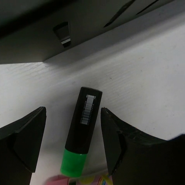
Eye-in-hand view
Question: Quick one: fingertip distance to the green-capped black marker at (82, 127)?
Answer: around 1.1 inches

